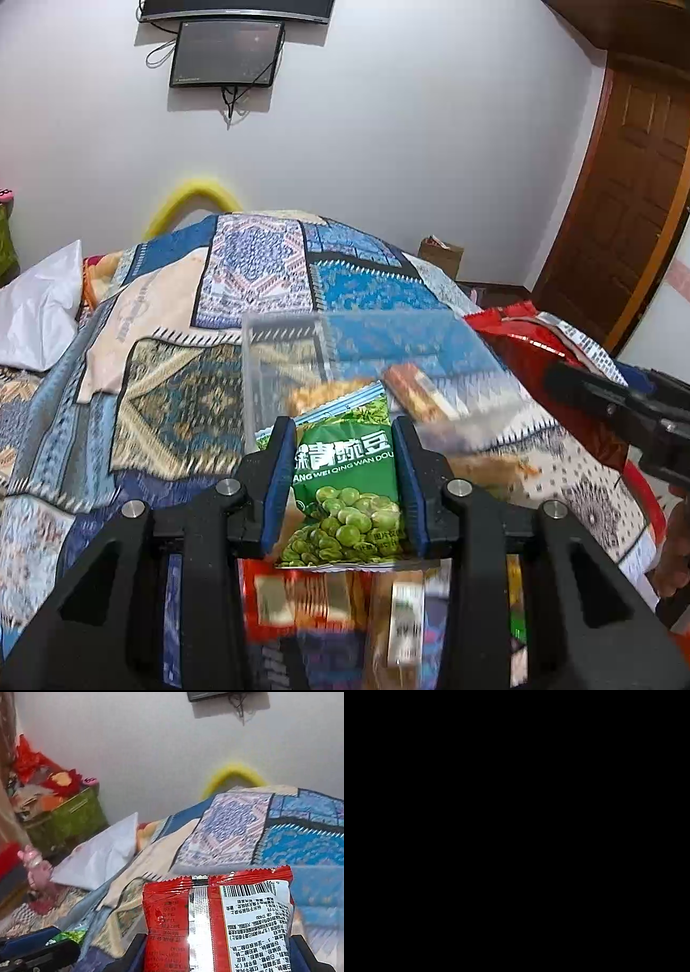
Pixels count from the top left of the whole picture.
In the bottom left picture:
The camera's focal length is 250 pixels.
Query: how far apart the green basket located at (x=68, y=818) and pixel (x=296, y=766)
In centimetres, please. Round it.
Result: 140 centimeters.
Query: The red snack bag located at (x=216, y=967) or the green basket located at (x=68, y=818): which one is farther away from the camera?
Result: The green basket.
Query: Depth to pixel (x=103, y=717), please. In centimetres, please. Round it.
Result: 156 centimeters.
